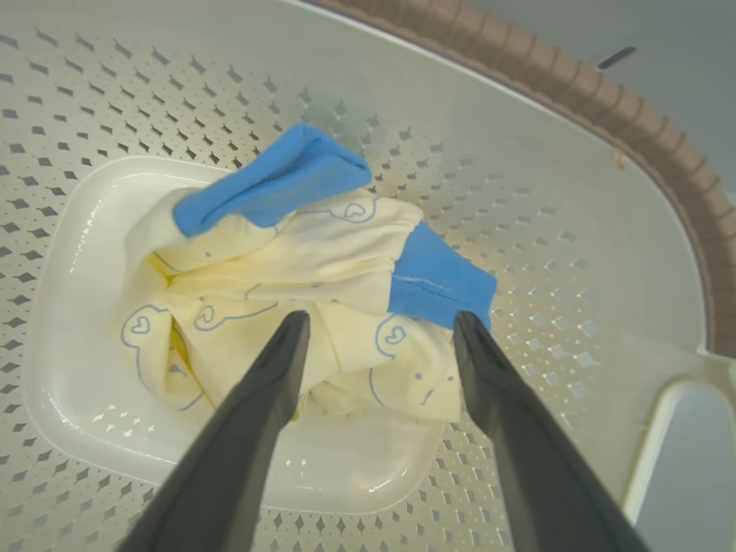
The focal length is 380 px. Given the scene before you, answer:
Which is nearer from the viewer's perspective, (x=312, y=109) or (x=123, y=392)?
(x=312, y=109)

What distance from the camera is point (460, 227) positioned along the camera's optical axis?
16.1 centimetres

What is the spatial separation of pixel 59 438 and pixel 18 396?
0.03 m

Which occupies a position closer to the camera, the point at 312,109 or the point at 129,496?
the point at 312,109

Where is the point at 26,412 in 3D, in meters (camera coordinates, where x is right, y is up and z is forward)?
(-0.188, -0.075, 0.207)

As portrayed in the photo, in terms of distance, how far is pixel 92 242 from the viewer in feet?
0.68

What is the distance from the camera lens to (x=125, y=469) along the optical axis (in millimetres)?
215

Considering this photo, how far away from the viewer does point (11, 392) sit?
0.20 m

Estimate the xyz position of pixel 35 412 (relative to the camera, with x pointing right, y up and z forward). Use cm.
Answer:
(-18.5, -7.6, 20.9)

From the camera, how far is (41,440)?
8.14 inches

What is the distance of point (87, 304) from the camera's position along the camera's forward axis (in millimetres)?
210

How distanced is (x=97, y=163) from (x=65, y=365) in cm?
11.3

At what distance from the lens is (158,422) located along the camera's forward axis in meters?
0.22

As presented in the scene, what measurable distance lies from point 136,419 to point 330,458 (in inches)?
4.46

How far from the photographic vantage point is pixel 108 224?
0.684 ft

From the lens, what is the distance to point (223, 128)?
0.16 m

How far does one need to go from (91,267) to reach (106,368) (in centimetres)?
5.7

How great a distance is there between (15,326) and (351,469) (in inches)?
7.82

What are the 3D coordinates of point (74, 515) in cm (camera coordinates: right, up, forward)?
(-14.5, -11.9, 18.5)

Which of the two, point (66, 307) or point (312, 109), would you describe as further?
point (66, 307)

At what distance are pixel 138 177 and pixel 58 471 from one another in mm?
164
